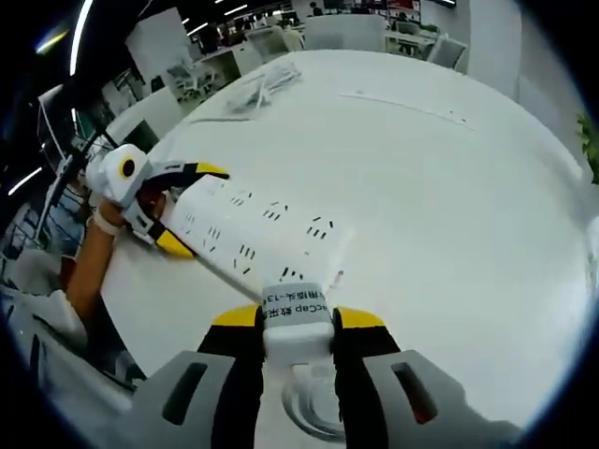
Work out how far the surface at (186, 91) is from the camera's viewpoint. About 2.483 metres
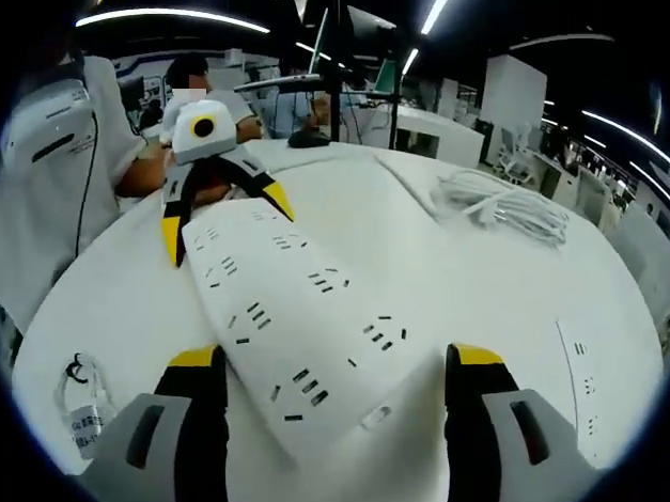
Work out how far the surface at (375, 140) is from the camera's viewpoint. About 1.783 metres
